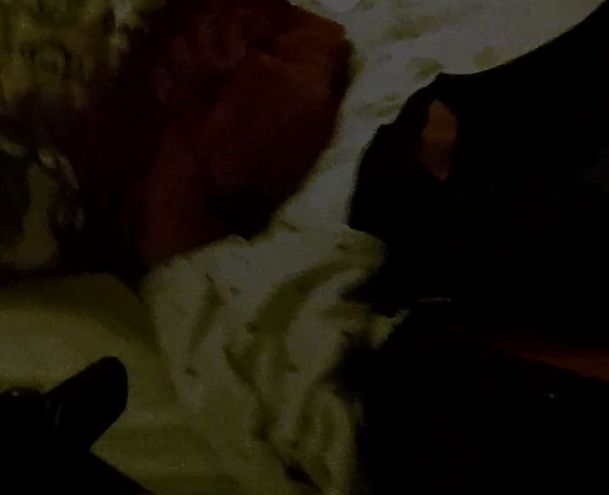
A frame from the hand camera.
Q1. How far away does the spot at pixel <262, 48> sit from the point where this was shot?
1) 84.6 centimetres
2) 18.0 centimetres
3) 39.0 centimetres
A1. 3) 39.0 centimetres

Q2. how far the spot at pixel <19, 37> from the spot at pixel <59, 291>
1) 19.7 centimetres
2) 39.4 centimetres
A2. 1) 19.7 centimetres

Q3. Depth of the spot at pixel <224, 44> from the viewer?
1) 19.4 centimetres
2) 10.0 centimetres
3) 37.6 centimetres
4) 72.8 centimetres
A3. 3) 37.6 centimetres

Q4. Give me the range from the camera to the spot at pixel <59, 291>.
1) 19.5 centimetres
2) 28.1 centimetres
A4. 2) 28.1 centimetres

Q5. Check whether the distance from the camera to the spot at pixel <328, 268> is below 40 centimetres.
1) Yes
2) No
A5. 1) Yes

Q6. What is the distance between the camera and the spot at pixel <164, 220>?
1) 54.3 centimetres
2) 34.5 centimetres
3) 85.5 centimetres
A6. 2) 34.5 centimetres

